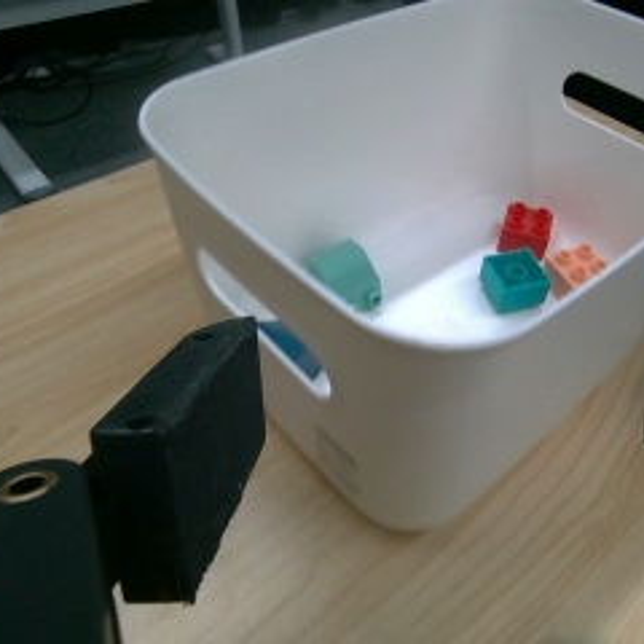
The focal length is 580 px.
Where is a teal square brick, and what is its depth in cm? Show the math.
Pixel: (511, 275)
Endpoints: (485, 287), (545, 273)
Span in the image = √((545 - 485)² + (287 - 273)²) = 62 px
True span ≈ 3.7 cm
Distance from the camera = focal length · true span / span in the image = 580 · 3.7 / 62 = 34.6 cm
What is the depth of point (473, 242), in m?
0.400
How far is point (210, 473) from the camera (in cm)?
8.0
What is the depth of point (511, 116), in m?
0.389
